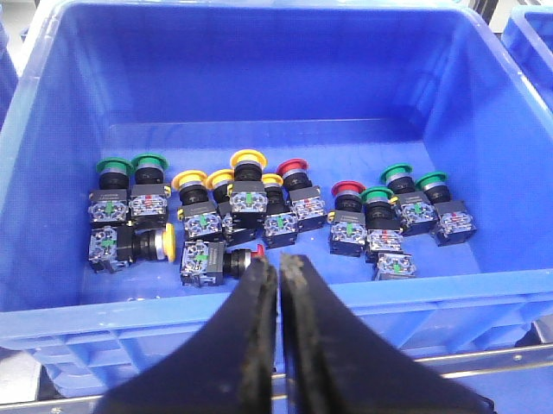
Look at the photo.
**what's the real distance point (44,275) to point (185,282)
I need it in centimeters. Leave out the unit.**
12.3

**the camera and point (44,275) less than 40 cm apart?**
yes

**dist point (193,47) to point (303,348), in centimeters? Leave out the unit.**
42.4

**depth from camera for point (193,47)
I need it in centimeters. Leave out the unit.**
45.1

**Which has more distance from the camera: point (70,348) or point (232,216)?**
point (232,216)

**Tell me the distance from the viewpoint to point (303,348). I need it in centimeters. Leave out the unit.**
7.8

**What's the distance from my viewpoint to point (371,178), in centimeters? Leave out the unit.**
51.1

